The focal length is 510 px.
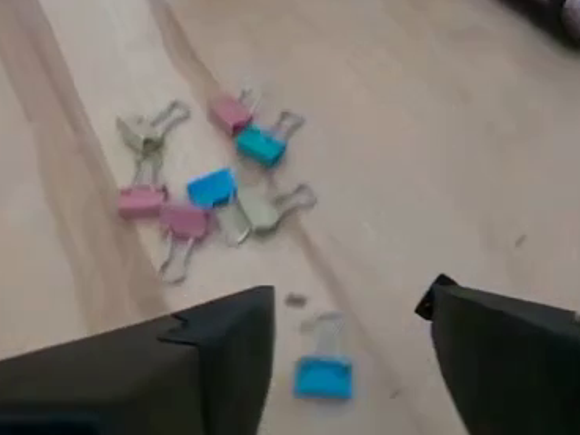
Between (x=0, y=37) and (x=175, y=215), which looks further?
(x=0, y=37)

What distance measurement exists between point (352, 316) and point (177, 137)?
0.288ft

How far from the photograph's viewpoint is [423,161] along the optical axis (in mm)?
176

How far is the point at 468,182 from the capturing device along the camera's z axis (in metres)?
0.172

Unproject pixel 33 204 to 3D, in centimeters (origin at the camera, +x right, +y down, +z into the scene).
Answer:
(-8.4, -0.4, 16.9)

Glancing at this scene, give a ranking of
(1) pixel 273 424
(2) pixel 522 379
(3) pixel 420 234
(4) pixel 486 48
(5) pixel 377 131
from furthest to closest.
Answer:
(4) pixel 486 48 → (5) pixel 377 131 → (3) pixel 420 234 → (1) pixel 273 424 → (2) pixel 522 379

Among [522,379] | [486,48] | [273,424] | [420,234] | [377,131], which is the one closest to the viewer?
[522,379]

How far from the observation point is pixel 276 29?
0.686 feet

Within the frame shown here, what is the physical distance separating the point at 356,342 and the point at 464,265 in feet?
0.139

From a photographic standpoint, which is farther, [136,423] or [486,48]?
[486,48]

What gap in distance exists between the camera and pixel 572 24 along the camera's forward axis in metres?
0.192

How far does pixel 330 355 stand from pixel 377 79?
10.8cm

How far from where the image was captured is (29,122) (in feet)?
0.610

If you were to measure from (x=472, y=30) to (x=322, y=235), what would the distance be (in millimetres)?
116

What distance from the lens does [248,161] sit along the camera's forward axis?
0.176 metres

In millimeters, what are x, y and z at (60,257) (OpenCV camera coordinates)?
(-71, 12, 159)

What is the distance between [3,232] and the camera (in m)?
0.164

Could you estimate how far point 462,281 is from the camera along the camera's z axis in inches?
6.07

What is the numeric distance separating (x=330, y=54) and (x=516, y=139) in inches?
3.06

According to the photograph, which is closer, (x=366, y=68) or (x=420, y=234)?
(x=420, y=234)

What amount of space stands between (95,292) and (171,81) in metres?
0.086

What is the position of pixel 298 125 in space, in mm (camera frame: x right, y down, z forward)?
(3, -33, 184)

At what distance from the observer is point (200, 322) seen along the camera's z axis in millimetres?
80
